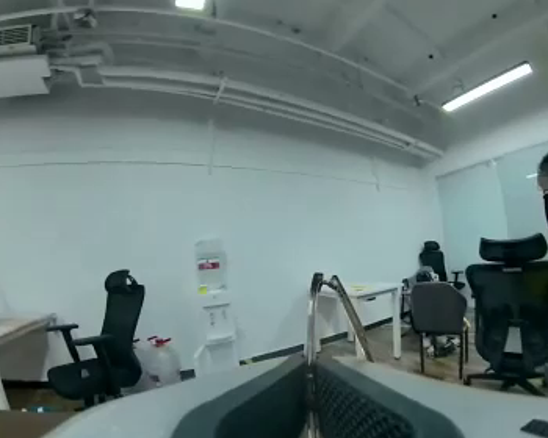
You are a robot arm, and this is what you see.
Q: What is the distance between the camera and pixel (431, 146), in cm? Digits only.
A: 313.2
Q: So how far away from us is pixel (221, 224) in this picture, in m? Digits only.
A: 2.325
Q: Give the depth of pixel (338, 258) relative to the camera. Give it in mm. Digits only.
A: 2731
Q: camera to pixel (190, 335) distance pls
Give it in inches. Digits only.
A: 78.1
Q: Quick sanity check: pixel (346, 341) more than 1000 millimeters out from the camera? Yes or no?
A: Yes.
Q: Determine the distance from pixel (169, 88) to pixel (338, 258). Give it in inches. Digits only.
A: 98.8
